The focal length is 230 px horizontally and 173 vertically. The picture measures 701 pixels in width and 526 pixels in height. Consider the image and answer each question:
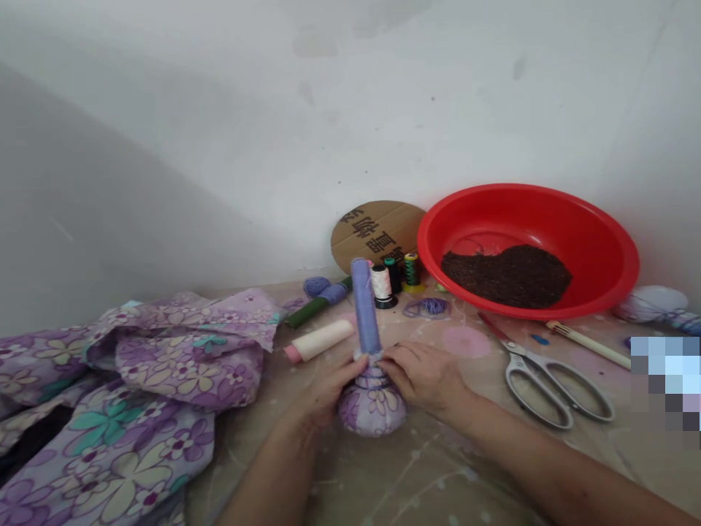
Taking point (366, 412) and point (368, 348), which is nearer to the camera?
point (366, 412)

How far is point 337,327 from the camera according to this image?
0.421 metres

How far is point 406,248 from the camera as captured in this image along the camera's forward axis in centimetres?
57.7

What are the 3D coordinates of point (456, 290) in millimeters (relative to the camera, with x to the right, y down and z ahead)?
(192, 67, 397)

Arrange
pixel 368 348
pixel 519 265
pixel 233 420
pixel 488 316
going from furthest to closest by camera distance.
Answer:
1. pixel 519 265
2. pixel 488 316
3. pixel 233 420
4. pixel 368 348

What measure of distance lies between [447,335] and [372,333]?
188mm

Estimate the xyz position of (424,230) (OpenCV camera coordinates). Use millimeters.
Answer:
(155, -88, 462)

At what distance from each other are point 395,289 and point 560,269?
375 millimetres

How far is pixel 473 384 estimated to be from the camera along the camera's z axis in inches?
12.43

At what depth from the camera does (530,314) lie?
0.375 m

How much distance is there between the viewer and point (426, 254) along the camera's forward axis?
43.7 cm

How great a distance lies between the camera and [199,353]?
0.317 m

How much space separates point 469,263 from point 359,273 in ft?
1.136

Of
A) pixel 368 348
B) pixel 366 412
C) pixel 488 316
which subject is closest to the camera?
pixel 366 412

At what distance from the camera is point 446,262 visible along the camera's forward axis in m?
0.540

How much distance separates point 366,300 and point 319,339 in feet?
0.512

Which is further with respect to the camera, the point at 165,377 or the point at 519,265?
the point at 519,265

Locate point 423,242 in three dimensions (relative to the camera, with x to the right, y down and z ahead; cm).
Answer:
(15.0, -5.4, 45.1)

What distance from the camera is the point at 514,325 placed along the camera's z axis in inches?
15.78

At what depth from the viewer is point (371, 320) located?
310 mm

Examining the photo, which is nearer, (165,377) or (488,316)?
(165,377)

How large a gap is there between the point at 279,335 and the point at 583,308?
57.2 cm

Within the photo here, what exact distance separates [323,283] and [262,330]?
0.210 m
